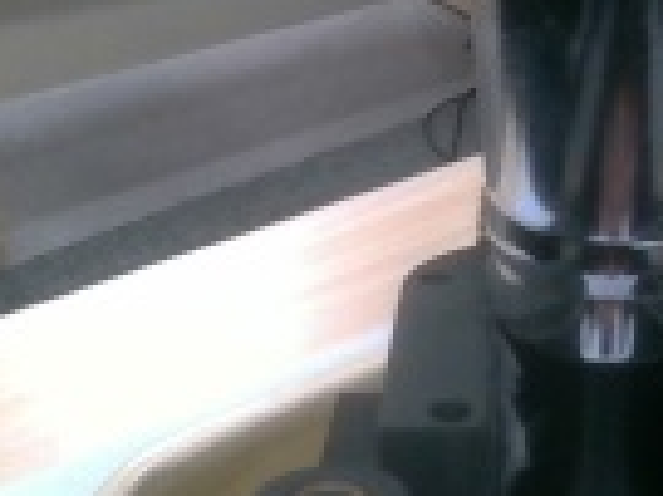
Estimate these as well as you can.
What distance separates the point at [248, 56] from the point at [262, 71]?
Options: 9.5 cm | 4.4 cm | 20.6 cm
4.4 cm

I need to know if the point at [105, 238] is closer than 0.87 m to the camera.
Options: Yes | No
No

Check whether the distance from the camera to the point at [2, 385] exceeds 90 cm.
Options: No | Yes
No

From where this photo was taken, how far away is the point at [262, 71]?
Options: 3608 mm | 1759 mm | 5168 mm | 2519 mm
1759 mm

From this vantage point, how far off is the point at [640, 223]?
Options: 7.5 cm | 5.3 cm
7.5 cm

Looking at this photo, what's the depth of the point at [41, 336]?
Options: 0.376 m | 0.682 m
0.376 m

